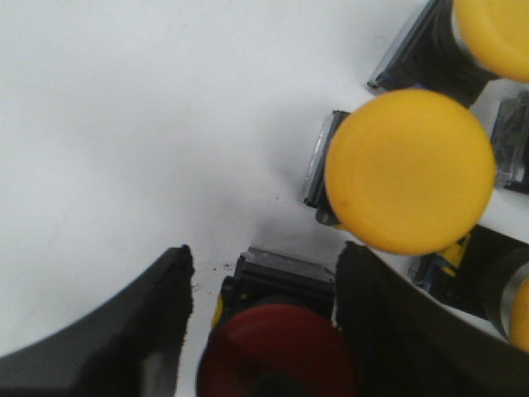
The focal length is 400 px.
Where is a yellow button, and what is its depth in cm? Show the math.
Position in the image: (410, 169)
Edges: (330, 145), (489, 198)
Size in pixels = sqrt((489 - 330)**2 + (198 - 145)**2) = 168 px
True size ~ 3.8 cm
Depth = focal length * true size / size in pixels = 400 * 3.8 / 168 = 9.0 cm
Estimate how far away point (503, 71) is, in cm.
9.4
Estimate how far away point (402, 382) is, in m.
0.078
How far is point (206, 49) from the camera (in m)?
0.166
